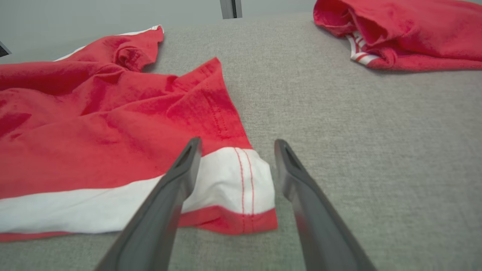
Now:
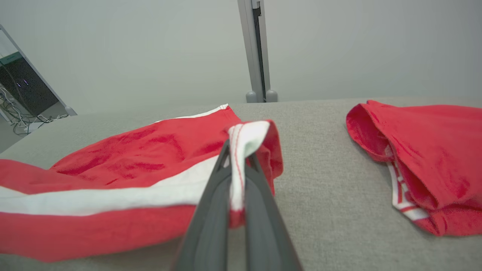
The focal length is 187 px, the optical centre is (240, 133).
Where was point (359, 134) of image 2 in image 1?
[324, 21]
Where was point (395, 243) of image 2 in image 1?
[352, 79]
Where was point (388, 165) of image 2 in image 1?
[348, 38]
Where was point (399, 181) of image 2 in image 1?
[356, 43]
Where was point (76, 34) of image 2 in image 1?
out of view
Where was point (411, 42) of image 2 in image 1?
out of view
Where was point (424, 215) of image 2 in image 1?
[377, 57]
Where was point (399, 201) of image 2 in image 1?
[356, 53]
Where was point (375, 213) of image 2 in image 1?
[336, 64]
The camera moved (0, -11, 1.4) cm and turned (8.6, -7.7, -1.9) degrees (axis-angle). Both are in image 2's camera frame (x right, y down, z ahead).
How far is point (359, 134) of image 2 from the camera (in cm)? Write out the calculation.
Match in image 1: (324, 21)
Lens distortion: small
With the camera's turn undone = (324, 21) rotated by (-8.6, 7.7, 1.9) degrees = (352, 53)
Shift in y = 53 - 134 = -81 px
Pixels from centre = 53 - 133 = -80 px
Depth = (focal length * move down - pixels from centre * move ahead) / shift = (187 * (-11) - (-80) * 1.4) / (-81) = (-2057 - (-112)) / (-81) = -1945 / (-81) = 24.0 cm
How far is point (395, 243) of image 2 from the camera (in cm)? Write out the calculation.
Match in image 1: (352, 79)
Lens distortion: too large to triangulate
Depth ≈ 14.4 cm
